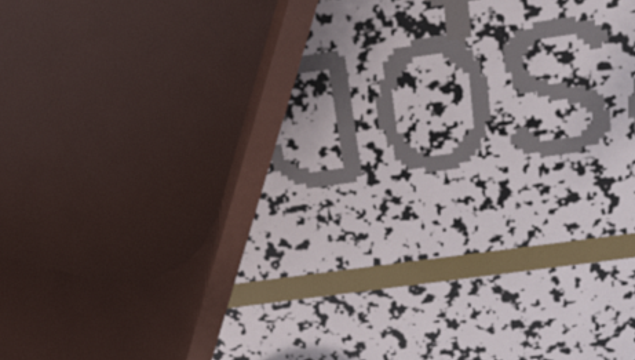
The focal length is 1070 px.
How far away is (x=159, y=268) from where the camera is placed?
13.8 centimetres

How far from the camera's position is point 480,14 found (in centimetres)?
12.7

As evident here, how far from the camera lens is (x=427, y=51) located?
0.129 meters

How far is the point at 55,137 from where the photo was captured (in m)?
0.131

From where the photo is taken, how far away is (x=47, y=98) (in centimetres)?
12.9

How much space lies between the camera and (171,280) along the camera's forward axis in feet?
0.443

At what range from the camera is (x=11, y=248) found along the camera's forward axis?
137 mm

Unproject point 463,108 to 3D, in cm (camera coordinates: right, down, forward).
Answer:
(1.8, -0.9, 13.2)

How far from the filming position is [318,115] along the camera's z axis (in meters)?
0.132

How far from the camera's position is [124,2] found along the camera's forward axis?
124mm
